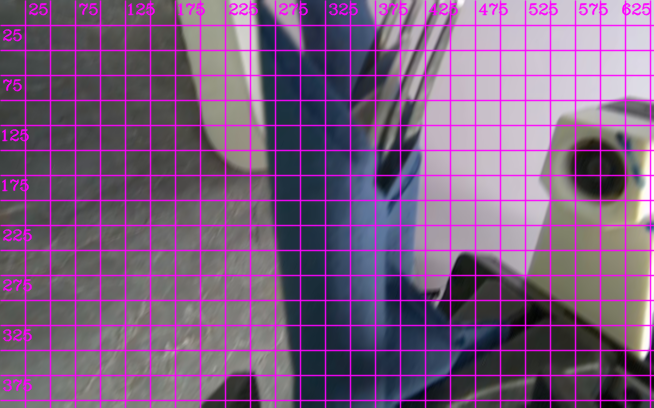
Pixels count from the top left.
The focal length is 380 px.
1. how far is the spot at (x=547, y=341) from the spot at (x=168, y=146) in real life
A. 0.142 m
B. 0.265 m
B
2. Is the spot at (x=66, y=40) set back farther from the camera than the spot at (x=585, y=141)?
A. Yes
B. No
A
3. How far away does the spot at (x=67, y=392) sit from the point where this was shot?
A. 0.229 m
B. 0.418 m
A
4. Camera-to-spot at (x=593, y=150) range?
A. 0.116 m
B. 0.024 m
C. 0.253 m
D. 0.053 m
A
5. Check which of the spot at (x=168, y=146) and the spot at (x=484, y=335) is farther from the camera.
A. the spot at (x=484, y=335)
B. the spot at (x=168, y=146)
B
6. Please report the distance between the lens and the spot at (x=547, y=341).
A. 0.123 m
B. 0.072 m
A
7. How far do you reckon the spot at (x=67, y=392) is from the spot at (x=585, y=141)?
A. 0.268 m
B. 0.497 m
A
